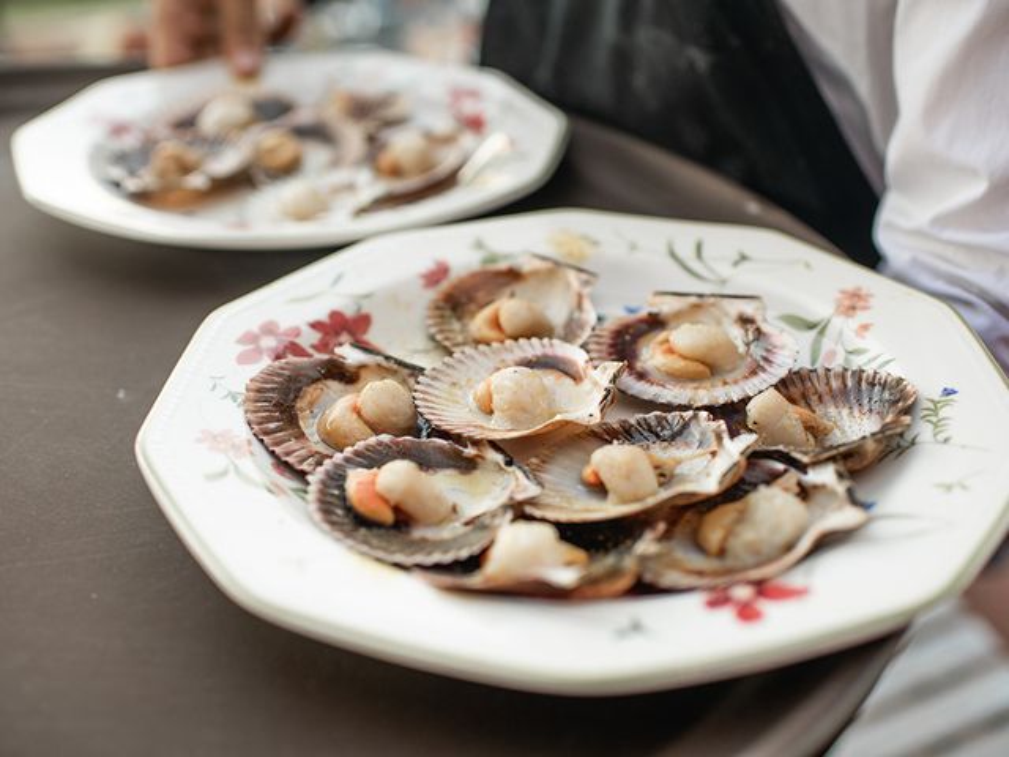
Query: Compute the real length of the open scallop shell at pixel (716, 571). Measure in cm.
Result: about 6.7 centimetres
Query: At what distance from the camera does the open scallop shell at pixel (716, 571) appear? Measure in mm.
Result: about 526 millimetres
